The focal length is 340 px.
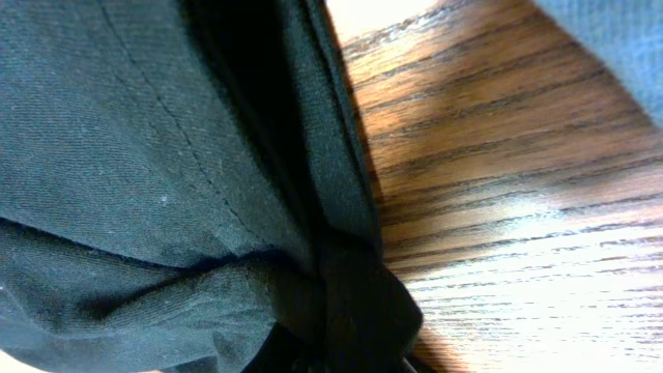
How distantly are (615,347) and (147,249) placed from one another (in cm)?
12.2

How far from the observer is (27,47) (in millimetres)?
63

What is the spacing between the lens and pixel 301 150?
0.064m

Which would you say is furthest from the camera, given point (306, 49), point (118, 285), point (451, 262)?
point (118, 285)

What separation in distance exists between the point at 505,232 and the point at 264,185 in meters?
0.049

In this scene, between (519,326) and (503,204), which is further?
(519,326)

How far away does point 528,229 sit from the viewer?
64mm

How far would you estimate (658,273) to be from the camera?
0.203 feet

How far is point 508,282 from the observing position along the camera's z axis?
7.5 centimetres

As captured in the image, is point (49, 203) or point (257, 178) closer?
point (257, 178)

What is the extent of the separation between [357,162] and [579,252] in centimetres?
4.6

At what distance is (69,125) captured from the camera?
7.4 centimetres

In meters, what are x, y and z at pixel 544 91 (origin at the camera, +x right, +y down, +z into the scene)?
(0.031, -0.013, 0.048)

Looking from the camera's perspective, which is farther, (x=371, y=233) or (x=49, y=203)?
(x=49, y=203)

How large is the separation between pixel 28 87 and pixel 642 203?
0.385 ft

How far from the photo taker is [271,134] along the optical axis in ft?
0.211

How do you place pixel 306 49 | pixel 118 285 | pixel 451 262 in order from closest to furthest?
pixel 306 49 → pixel 451 262 → pixel 118 285

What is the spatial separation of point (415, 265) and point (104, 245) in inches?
3.51

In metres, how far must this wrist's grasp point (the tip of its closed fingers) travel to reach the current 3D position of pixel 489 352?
0.048

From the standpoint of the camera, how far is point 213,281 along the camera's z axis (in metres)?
0.092

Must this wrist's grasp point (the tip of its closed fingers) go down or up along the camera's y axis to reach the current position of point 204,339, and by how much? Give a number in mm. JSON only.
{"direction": "down", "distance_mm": 28}

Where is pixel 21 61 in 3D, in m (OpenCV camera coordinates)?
(-0.061, -0.025, 0.066)

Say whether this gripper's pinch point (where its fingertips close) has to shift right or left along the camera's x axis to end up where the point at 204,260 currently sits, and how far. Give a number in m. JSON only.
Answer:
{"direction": "left", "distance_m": 0.034}

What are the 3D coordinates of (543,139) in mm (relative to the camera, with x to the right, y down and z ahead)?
(34, -7, 52)

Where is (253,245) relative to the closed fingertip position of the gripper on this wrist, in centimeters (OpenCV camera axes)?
(-1.8, -2.1, -1.5)

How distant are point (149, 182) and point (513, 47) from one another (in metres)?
0.077

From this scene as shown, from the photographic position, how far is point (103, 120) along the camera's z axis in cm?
7.0
